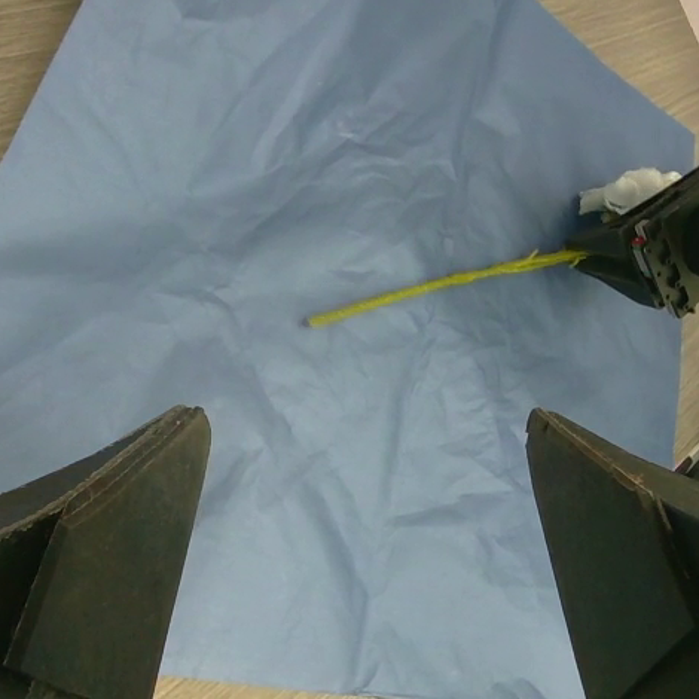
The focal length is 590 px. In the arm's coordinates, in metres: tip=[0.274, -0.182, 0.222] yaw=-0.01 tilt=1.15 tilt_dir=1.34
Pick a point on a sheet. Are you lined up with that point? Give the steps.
Sheet: pixel (237, 162)
Spot straight below the gripper: (206, 449)
Error right in the image ≈ 0.006 m
Error up in the image ≈ 0.174 m
Image right, in the arm's axes = (cos(yaw), sin(yaw)) = (cos(-0.01), sin(-0.01)) = (1.000, -0.010)
Image up, in the arm's axes = (-sin(yaw), cos(yaw)) = (0.010, 1.000)
Move = error right × image right + error up × image up = 0.006 × (1.000, -0.010) + 0.174 × (0.010, 1.000) = (0.008, 0.174) m
Target = tip + move = (0.274, -0.182) + (0.008, 0.174) = (0.282, -0.008) m
Distance to move = √(0.008² + 0.174²) = 0.174 m
Lined up (within 0.02 m)? 0.174 ≥ 0.02, so no
